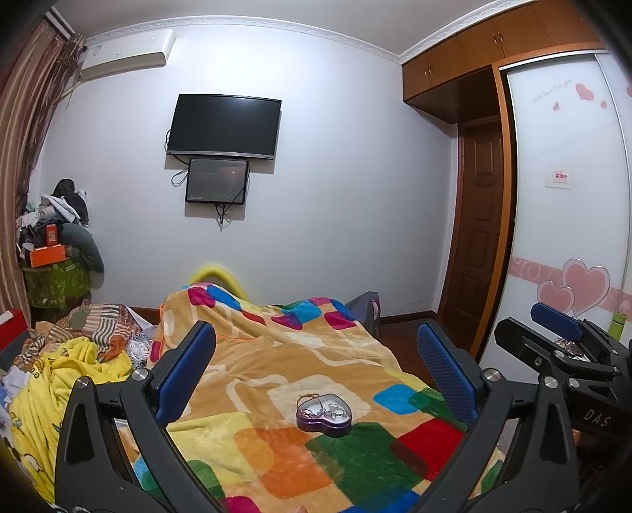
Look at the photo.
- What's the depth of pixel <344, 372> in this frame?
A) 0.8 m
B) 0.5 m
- B)
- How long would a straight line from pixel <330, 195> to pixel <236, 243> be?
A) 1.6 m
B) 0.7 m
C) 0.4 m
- B)
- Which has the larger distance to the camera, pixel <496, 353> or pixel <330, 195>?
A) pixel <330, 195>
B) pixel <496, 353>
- A)
